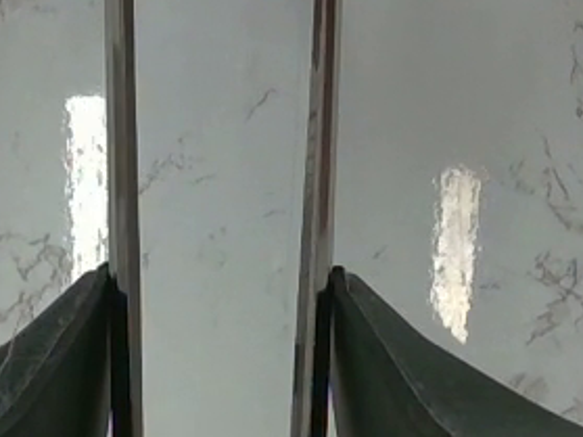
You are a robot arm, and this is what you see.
- how far is point column 107, row 155 from point column 24, row 337 in real life
- about 0.16 metres
- camera to point column 24, row 337 distance pls
- about 0.11 metres
- how far away is point column 304, row 86 from point column 573, row 283
- about 0.11 metres
- Is it more than 0.55 metres from the camera to point column 304, row 86? Reply YES or NO.
- NO
